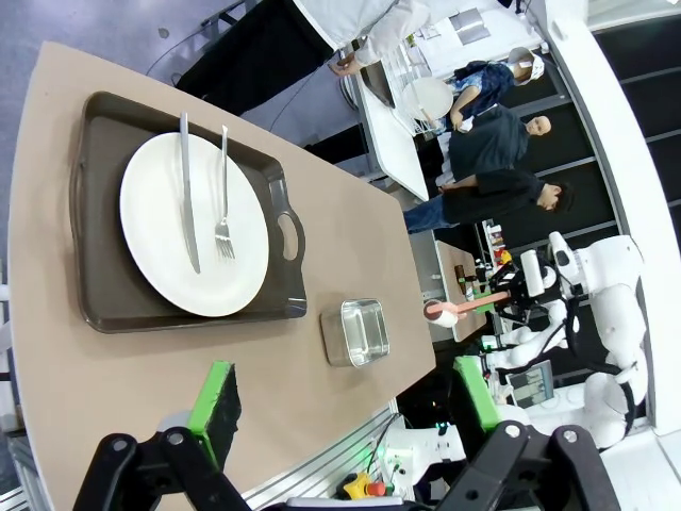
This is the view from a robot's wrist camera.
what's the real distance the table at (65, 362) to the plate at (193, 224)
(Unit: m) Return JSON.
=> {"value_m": 0.24}
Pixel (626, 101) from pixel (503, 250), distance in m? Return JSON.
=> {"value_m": 2.31}
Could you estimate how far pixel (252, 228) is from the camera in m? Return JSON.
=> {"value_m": 0.58}
